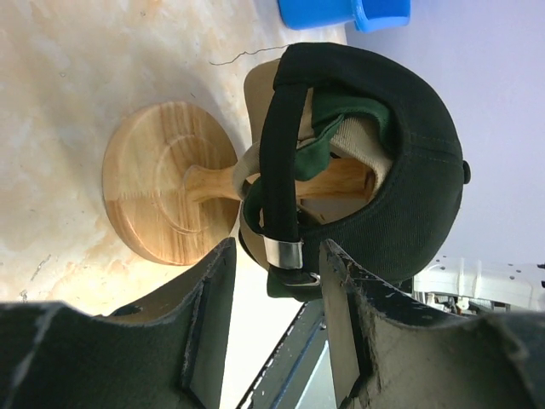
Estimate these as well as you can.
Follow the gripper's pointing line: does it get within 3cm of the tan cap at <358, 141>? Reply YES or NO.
NO.
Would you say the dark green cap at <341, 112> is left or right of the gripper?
right
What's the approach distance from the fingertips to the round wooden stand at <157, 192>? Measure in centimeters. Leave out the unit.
10.5
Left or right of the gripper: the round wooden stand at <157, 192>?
left
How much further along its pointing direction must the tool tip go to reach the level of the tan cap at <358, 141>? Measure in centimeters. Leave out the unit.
5.7
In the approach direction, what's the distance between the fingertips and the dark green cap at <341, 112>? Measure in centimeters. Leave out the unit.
6.3
